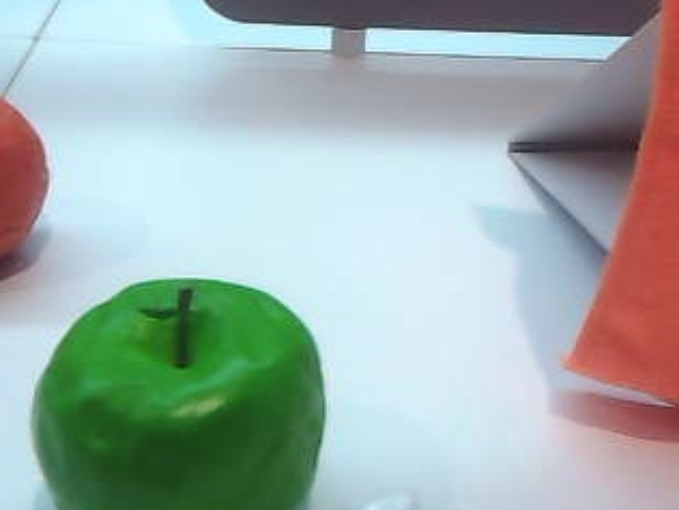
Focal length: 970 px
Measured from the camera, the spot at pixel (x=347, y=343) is 15.0 inches away.
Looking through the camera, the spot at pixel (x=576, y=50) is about 26.6 inches away.
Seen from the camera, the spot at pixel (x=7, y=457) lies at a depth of 12.8 inches.
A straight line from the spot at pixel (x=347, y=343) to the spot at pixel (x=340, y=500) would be 3.2 inches long.
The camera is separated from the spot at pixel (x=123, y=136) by 20.7 inches.
